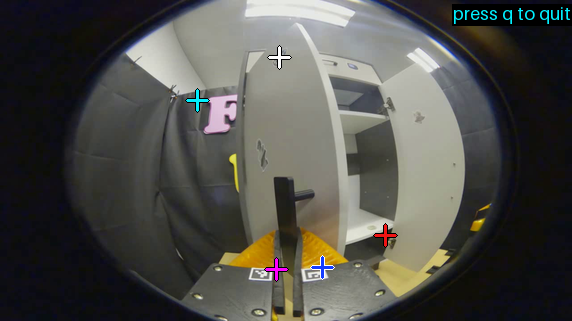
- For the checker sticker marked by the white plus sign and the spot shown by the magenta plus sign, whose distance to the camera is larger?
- the checker sticker marked by the white plus sign
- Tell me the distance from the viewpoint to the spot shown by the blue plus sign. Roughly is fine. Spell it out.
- seven centimetres
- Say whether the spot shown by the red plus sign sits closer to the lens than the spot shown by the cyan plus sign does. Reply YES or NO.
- YES
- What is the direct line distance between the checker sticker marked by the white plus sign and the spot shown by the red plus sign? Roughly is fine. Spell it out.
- seventy-four centimetres
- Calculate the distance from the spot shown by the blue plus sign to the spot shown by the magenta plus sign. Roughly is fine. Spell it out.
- three centimetres
